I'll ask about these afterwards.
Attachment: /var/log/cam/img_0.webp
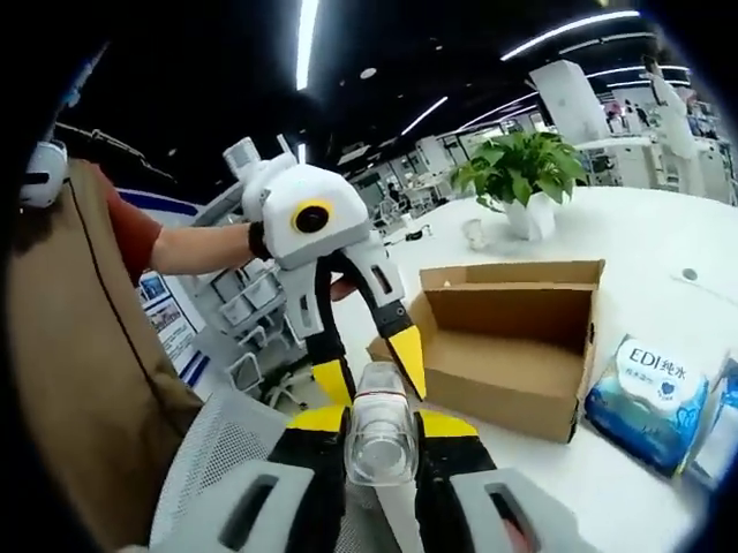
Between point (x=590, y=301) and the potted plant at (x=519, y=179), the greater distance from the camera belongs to the potted plant at (x=519, y=179).
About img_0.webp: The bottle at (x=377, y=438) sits 7.9 centimetres from the camera.
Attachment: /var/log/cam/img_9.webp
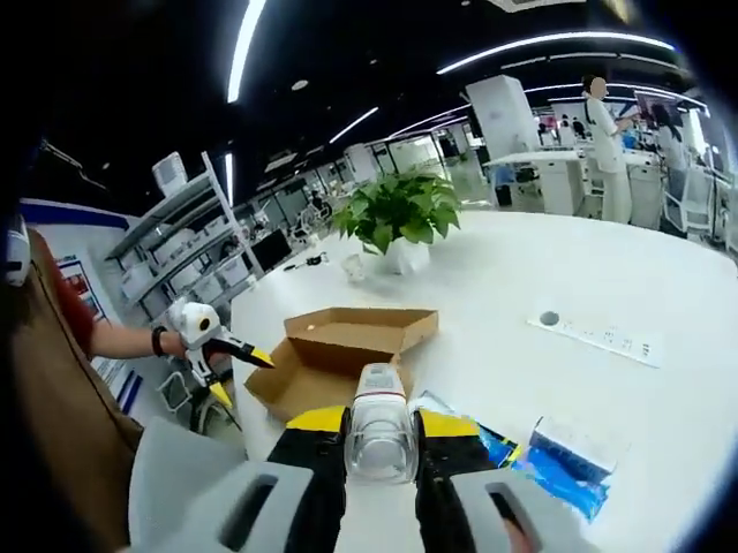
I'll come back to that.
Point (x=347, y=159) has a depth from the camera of 540.9 centimetres.
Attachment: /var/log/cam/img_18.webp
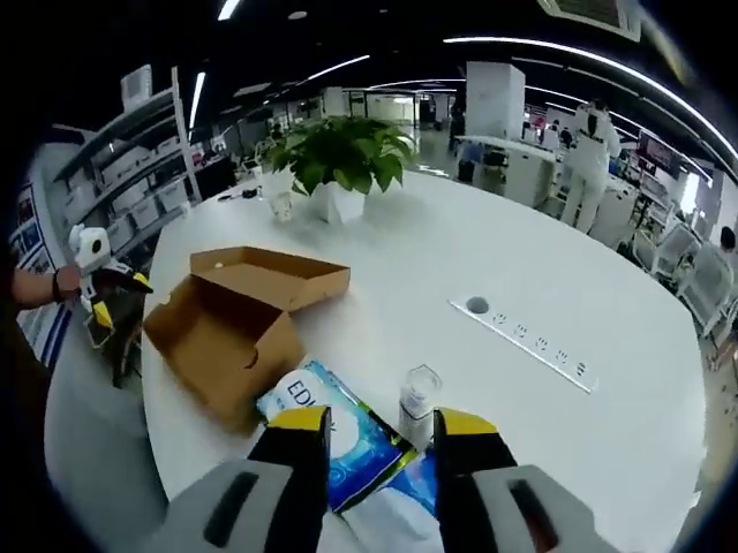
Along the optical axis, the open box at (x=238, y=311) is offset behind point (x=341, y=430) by 16.6 centimetres.
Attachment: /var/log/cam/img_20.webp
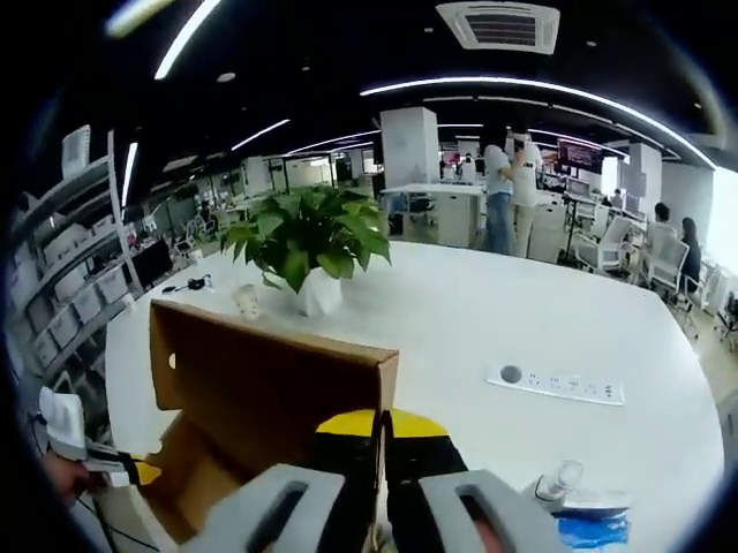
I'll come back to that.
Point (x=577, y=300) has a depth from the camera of 53.3 centimetres.
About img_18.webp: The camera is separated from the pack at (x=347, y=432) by 19.4 centimetres.
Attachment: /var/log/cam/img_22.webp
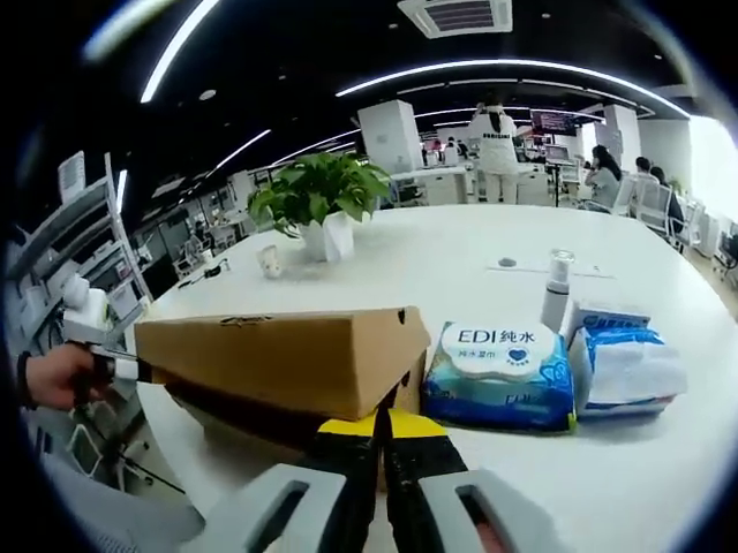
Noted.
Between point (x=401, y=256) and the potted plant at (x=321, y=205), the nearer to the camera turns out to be the potted plant at (x=321, y=205).
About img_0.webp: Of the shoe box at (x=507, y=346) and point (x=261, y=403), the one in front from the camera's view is point (x=261, y=403).
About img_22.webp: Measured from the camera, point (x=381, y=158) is 475.8 centimetres away.
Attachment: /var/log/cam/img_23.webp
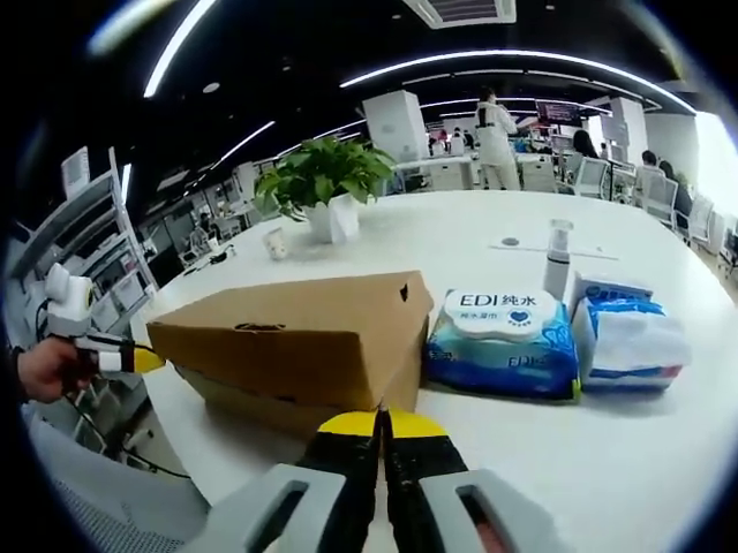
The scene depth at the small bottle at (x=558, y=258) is 21.0 centimetres.
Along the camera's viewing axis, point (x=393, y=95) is 387.4 centimetres out.
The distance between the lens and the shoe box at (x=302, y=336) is 10.2 centimetres.
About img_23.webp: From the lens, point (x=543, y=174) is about 216.9 centimetres away.
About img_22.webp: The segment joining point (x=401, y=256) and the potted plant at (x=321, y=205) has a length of 22.7 centimetres.
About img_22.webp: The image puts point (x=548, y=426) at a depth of 16.3 centimetres.
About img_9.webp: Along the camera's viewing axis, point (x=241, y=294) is 142.8 centimetres out.
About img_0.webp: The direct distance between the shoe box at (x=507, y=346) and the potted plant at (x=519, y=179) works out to 37.1 centimetres.
